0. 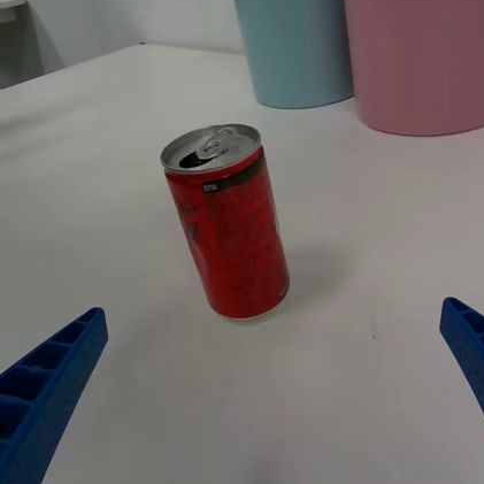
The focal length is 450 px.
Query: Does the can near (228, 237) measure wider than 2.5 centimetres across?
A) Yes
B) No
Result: A) Yes
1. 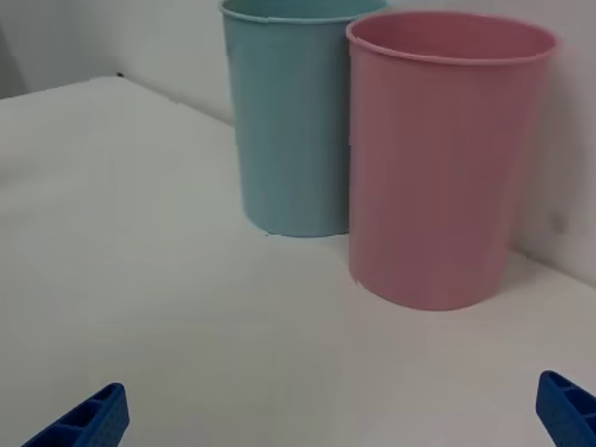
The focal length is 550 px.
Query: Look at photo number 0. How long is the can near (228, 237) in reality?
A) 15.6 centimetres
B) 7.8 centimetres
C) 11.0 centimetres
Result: C) 11.0 centimetres
